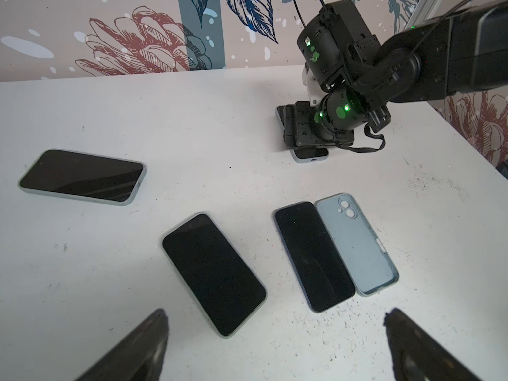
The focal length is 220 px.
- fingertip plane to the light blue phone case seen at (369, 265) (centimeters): 19
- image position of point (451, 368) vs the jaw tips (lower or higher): lower
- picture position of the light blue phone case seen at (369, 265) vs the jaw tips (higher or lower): higher
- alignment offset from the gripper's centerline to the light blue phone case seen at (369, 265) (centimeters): 14 right; 16 down
